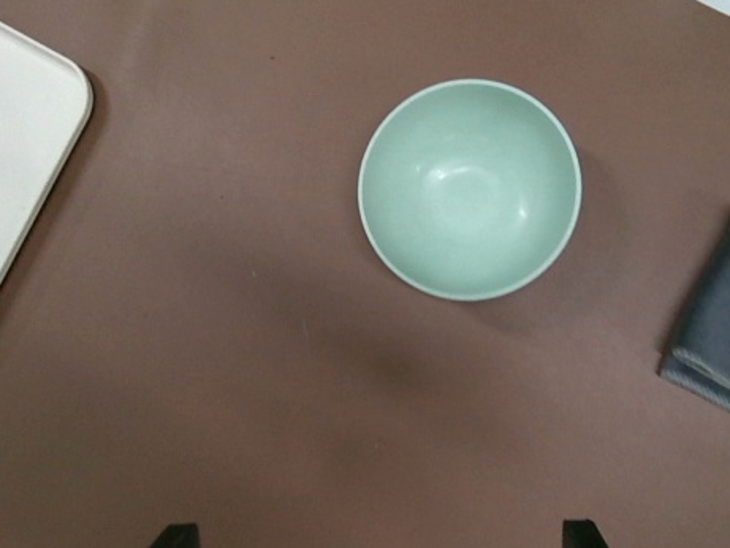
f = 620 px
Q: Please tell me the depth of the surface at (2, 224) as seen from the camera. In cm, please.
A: 50.8 cm
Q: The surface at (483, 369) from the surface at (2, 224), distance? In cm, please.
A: 39.1 cm
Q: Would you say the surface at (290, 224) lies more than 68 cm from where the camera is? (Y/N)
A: N
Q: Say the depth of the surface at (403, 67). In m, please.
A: 0.442 m
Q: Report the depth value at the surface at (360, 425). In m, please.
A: 0.423 m
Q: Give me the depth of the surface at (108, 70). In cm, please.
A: 50.2 cm
